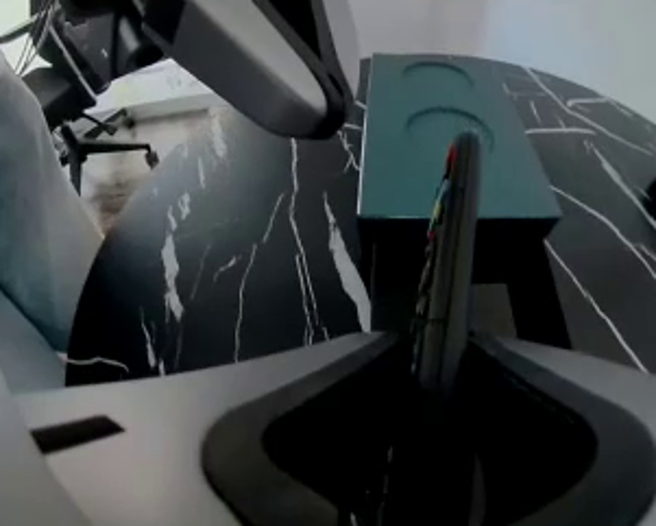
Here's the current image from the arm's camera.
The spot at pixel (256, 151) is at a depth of 35.5 cm.
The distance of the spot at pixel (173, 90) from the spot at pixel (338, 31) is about 178.6 cm.
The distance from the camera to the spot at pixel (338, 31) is 10.4 cm.
